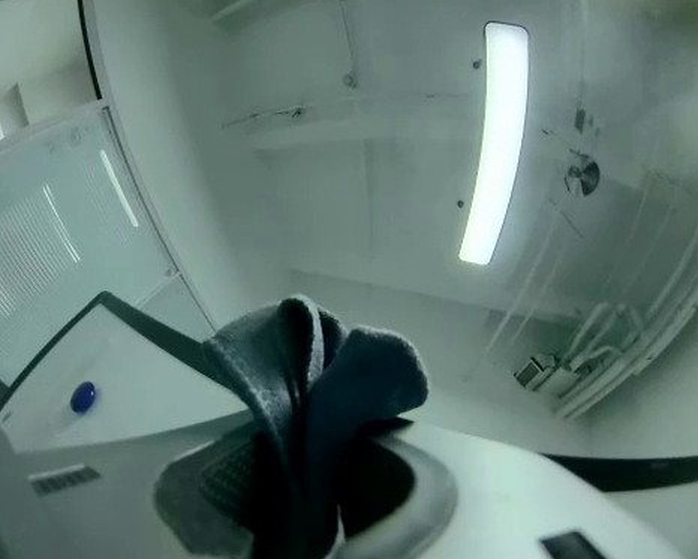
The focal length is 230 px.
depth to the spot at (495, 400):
1.82m
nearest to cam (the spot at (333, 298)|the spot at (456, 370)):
The spot at (456, 370)
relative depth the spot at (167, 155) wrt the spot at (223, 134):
-0.43m
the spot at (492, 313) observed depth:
2.39m
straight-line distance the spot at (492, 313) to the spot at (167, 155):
3.33m
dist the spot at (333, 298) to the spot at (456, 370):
1.54m
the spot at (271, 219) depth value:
2.42m
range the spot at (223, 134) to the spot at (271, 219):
1.03m
